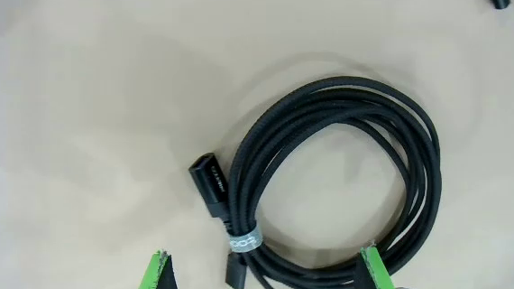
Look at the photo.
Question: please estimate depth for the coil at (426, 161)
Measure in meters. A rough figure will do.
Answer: 0.17 m

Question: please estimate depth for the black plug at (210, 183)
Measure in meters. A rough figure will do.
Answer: 0.16 m

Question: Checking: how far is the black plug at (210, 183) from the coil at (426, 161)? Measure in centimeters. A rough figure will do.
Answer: 12 cm

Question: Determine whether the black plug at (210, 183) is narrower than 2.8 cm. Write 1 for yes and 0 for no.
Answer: 1

